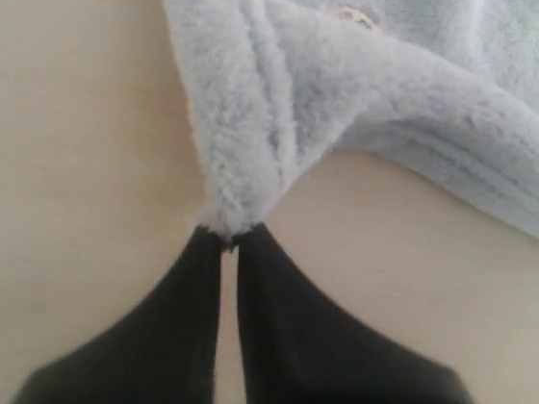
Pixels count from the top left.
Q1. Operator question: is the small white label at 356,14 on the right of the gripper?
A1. yep

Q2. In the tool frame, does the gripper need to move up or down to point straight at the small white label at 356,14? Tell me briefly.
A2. Move the gripper up.

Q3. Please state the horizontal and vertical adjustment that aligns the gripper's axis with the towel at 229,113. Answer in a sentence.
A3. It's 0.2 cm left and 3.4 cm up in the gripper's frame.

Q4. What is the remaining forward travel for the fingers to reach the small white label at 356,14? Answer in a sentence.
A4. The small white label at 356,14 lies ahead of the gripper tips, along the gripper axis, by 6.4 cm.

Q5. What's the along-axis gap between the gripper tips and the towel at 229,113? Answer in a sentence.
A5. Along where the gripper points, the separation between its tips and the towel at 229,113 is 3.3 cm.

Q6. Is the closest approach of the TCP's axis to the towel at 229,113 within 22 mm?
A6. nope

